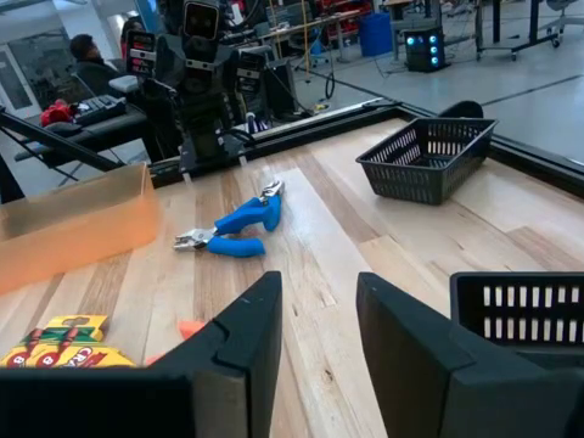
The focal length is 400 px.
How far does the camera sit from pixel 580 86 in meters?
3.314

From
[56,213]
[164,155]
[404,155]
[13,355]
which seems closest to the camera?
[13,355]

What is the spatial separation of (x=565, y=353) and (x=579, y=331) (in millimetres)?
17

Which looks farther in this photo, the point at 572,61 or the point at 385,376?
the point at 572,61

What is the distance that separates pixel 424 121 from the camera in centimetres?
56.6

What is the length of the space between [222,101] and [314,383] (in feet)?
1.779

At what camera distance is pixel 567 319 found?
25.1cm

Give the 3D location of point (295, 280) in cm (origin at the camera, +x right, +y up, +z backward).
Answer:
(0.3, -6.0, -38.7)

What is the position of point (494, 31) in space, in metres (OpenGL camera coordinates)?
(2.556, 2.374, -5.029)

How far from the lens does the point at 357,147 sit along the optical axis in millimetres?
683

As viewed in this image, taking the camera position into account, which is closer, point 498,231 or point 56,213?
point 498,231

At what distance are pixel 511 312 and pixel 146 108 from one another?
107.1cm

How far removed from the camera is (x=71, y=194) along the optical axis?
2.117 feet

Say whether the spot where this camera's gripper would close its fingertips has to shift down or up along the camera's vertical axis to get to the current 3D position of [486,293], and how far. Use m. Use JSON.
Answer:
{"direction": "down", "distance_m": 0.032}

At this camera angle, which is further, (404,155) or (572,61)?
(572,61)

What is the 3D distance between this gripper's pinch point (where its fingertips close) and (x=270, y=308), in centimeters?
3.1

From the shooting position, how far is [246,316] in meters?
0.076

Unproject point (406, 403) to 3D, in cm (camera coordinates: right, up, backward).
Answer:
(2.1, -3.4, -7.3)

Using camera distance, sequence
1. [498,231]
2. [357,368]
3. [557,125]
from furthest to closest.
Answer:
[557,125] > [498,231] > [357,368]

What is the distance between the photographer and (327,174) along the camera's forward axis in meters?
0.602

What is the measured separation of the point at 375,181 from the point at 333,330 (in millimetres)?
231

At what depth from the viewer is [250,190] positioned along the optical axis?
0.614 m

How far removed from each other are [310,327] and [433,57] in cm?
546.1

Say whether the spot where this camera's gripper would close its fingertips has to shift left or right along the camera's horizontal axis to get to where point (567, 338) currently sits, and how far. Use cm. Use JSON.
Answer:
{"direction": "right", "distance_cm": 17.0}

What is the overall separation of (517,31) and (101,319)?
632.6 centimetres

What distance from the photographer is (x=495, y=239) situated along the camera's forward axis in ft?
1.244

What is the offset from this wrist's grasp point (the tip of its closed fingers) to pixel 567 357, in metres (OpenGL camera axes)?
(0.168, -0.069, -0.145)
